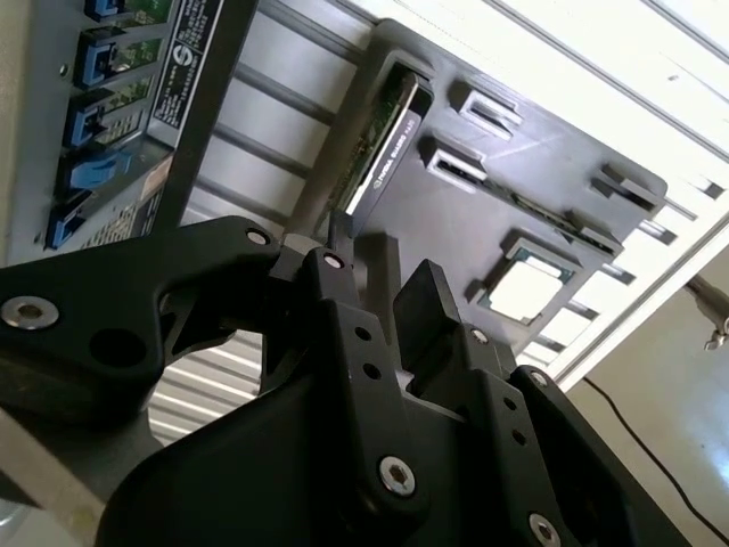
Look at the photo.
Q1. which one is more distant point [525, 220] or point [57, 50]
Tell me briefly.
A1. Looks like point [525, 220].

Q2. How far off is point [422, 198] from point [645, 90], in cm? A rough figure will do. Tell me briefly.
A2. Close to 15cm.

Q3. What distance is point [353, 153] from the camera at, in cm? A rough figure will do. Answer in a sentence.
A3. The depth is 26cm.

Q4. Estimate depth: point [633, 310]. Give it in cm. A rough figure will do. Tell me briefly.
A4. Somewhere near 36cm.

